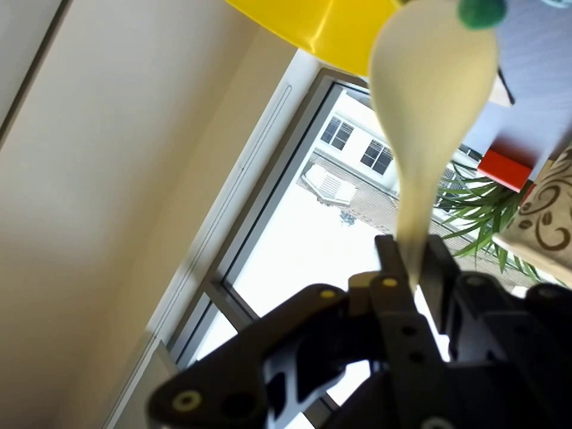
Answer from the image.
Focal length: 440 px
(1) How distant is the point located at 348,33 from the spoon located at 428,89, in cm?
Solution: 15.6
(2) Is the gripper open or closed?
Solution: Closed around the spoon's handle
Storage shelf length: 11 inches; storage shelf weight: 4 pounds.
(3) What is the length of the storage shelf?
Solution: 11 inches
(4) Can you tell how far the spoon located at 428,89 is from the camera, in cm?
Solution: 13.3
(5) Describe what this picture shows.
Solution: A black gripper holds a pale spoon in front of a tilted view of a room, with a bright window, a yellow object at the top, and a leafy plant, a red block and a swirl-patterned item on the right.
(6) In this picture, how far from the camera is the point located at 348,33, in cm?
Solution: 27.1
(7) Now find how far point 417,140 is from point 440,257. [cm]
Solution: 3.9
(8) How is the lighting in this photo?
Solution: Strong daylight from the window leaves parts of the view outside overexposed.
